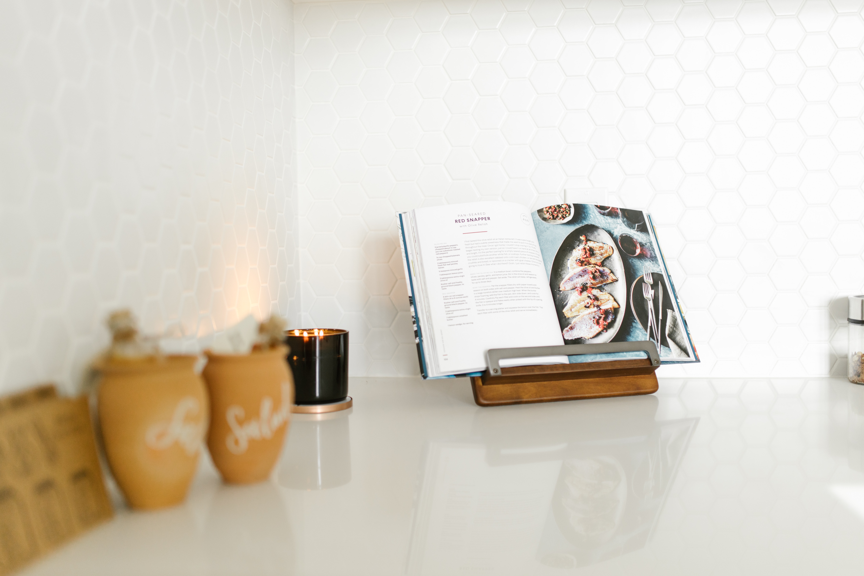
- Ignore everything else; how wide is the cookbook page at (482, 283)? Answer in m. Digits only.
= 0.181
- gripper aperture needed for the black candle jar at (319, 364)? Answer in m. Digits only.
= 0.077
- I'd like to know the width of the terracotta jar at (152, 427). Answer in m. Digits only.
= 0.093
